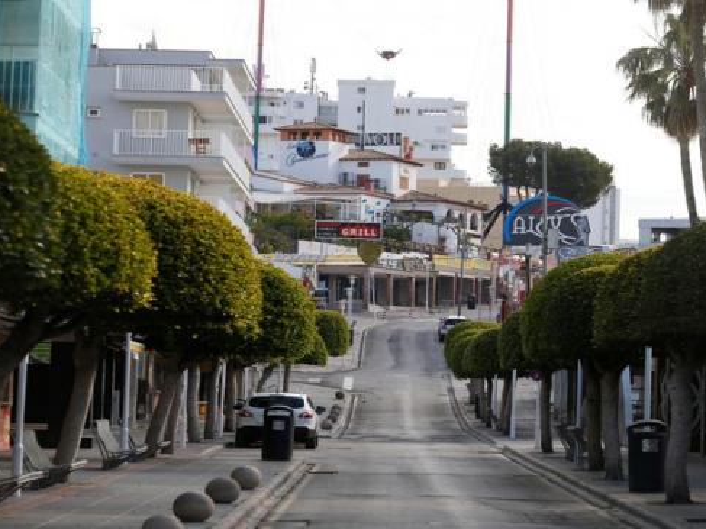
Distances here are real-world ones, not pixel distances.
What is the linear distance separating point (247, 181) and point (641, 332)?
1959 inches

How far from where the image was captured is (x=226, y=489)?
971 inches

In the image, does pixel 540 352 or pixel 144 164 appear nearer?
pixel 540 352

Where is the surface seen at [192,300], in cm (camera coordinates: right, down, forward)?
(-296, 67, 2949)

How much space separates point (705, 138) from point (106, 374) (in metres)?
27.6

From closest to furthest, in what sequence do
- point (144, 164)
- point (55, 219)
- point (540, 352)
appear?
point (55, 219) < point (540, 352) < point (144, 164)

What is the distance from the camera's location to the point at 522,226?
209 ft

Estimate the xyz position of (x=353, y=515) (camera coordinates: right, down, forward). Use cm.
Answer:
(0, 390, 2486)

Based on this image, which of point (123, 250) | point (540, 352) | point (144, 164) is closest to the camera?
point (123, 250)

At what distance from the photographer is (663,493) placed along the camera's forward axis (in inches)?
1175

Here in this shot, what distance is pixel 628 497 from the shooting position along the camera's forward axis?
2859 centimetres

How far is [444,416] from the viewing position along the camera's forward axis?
78582mm

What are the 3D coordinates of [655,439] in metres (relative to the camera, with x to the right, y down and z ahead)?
(5.63, 3.26, 29.50)

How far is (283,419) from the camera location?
39.2 metres

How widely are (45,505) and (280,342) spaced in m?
26.2

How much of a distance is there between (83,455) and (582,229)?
26764 mm

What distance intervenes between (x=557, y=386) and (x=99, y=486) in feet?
128

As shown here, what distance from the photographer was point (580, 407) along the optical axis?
147ft

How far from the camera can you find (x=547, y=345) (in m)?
35.8

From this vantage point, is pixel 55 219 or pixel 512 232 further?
pixel 512 232

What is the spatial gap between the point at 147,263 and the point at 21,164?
25.4 ft

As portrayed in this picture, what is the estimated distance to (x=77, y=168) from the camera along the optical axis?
21.8 metres

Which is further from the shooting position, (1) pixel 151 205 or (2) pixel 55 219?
(1) pixel 151 205
